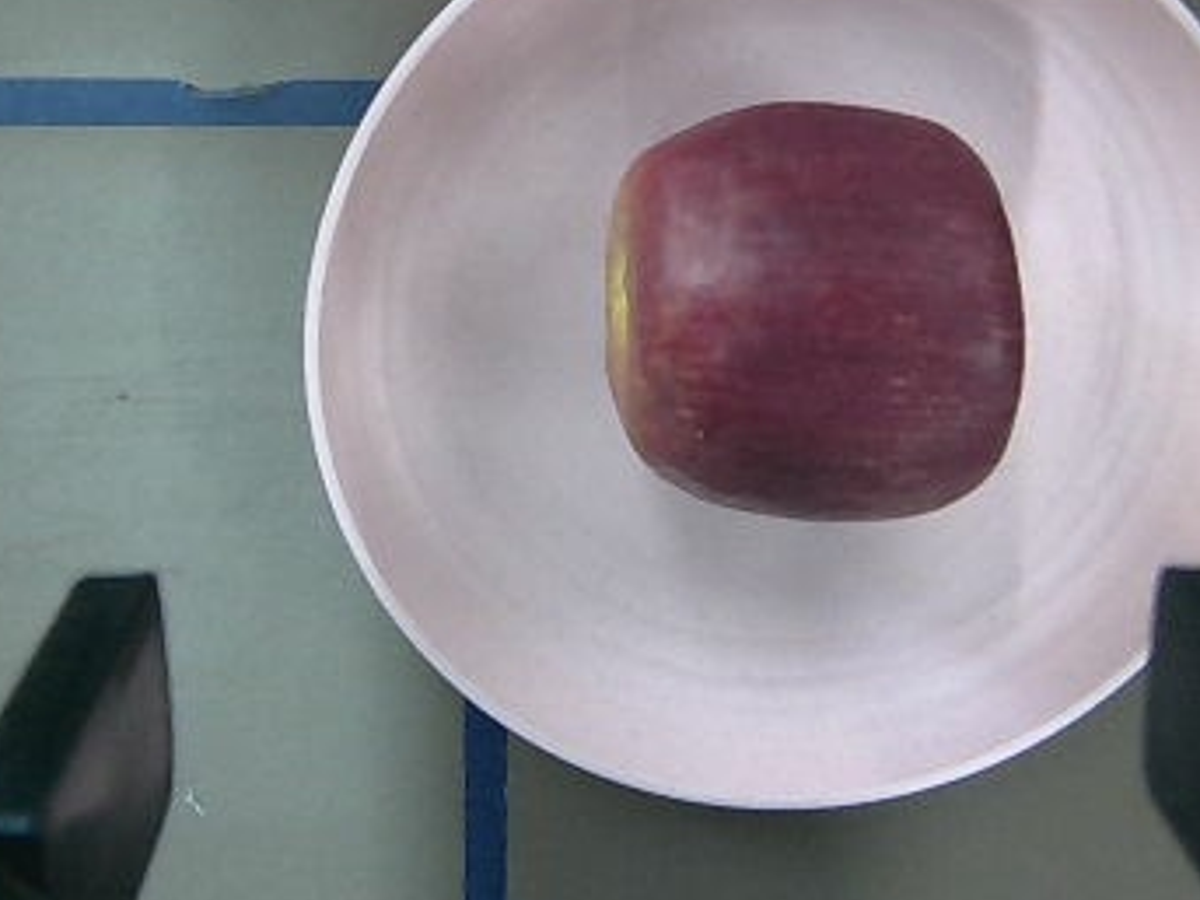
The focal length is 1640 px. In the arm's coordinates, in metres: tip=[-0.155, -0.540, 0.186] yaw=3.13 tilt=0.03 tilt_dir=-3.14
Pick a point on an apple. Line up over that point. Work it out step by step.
Apple: at (813, 271)
Spot straight below the gripper: (585, 227)
Offset right in the picture ≈ 0.035 m
Offset up in the picture ≈ 0.008 m, ignoring height (the point only appears below the landing spot because of the viewpoint)
Picture right, in the arm's axes = (cos(yaw), sin(yaw)) = (cos(3.13), sin(3.13)) = (-1.000, 0.012)
Picture up, in the arm's axes = (-sin(yaw), cos(yaw)) = (-0.012, -1.000)
Move = offset right × picture right + offset up × picture up = 0.035 × (-1.000, 0.012) + 0.008 × (-0.012, -1.000) = (-0.035, -0.008) m
Target = tip + move = (-0.155, -0.540) + (-0.035, -0.008) = (-0.190, -0.548) m
Distance to move = √((-0.035)² + (-0.008)²) = 0.036 m
Already lined up (within 0.02 m)? 0.036 ≥ 0.02, so no
